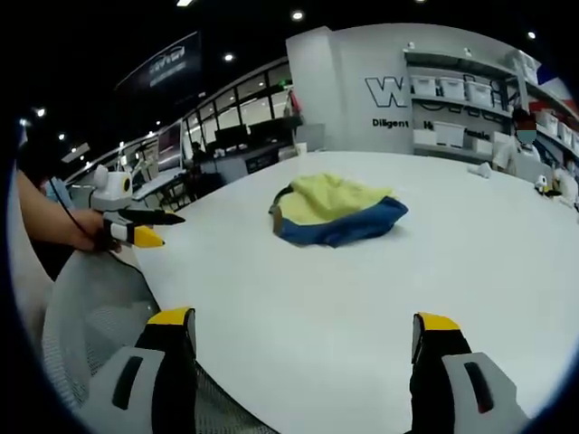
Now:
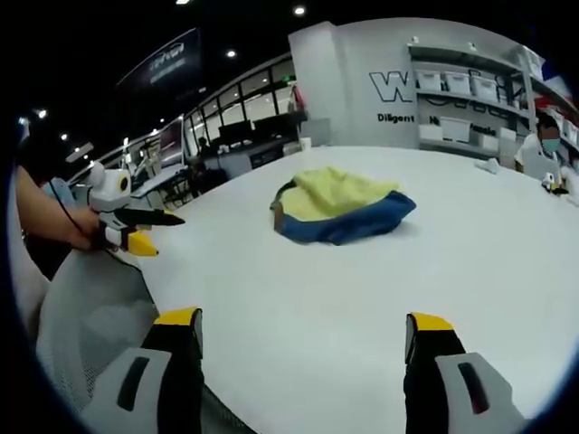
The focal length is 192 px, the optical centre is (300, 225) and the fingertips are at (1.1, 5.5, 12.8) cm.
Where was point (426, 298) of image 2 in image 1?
[424, 299]
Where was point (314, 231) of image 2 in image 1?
[311, 234]
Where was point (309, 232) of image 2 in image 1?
[307, 235]
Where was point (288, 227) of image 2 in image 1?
[286, 230]
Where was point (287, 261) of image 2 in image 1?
[286, 263]
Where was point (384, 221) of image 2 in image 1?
[378, 225]
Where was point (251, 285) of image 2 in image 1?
[252, 284]
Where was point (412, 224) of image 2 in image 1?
[404, 228]
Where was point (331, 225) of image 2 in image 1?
[328, 229]
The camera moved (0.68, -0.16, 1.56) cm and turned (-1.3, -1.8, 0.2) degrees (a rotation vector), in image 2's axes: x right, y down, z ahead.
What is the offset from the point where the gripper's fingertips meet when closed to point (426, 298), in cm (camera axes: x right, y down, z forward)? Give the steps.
In image 1: (424, 299)
Lens distortion: too large to triangulate
Estimated depth ≈ 17.5 cm
Right of the camera ≈ 14.6 cm
Down from the camera ≈ 8.4 cm
From the fingertips = (right, down, depth) - fingertips = (14.6, 8.4, 17.5) - (1.1, 5.5, 12.8) = (13.5, 2.9, 4.7) cm
Is that point where the fingertips would close? no
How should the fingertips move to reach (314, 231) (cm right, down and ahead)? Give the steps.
In image 1: (311, 234)
Lens distortion: small
Without the rotation = (311, 234) rotated by (1.3, 1.8, -0.2) degrees = (317, 230)
Disparity in x = 317 - 314 = 3 px, too small to triangulate
Estimated depth ≈ 31.3 cm
Right of the camera ≈ 2.3 cm
Down from the camera ≈ 0.8 cm
From the fingertips = (right, down, depth) - fingertips = (2.3, 0.8, 31.3) - (1.1, 5.5, 12.8) = (1.2, -4.7, 18.5) cm
Is that point where the fingertips would close? no
